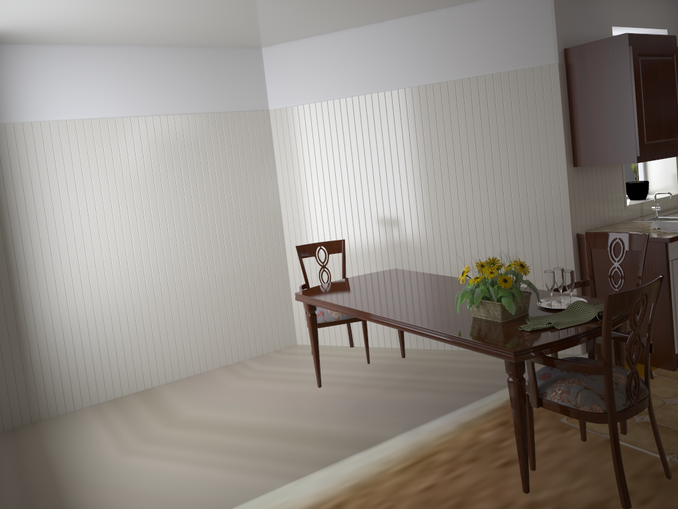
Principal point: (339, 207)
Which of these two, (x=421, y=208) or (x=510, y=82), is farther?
(x=421, y=208)

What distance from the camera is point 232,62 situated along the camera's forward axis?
15.0 feet

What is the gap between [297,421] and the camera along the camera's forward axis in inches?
134

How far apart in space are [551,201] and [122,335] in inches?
122

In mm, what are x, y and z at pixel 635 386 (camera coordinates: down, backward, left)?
(628, -2055, -1040)

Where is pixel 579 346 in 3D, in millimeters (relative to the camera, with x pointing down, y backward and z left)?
(937, -3958, -1623)

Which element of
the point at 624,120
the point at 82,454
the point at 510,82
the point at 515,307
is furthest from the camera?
the point at 510,82

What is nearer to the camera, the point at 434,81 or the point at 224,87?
the point at 434,81

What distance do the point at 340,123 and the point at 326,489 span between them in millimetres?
2660

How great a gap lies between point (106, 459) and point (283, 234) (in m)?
2.15

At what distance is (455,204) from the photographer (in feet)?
13.8

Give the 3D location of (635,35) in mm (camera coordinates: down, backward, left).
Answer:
(-1034, -3519, -1782)

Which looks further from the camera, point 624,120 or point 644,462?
point 624,120

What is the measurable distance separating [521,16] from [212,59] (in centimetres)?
227

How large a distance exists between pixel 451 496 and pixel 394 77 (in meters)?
2.82

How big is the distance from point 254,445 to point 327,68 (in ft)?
8.95

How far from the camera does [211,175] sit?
4.48 meters

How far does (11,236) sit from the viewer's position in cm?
376

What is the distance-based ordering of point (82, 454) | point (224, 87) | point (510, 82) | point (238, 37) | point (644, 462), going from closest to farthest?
point (644, 462) → point (82, 454) → point (510, 82) → point (238, 37) → point (224, 87)

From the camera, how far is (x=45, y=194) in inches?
152

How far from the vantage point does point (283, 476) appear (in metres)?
2.81

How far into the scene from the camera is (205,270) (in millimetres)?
4458

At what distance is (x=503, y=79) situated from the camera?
3959 mm
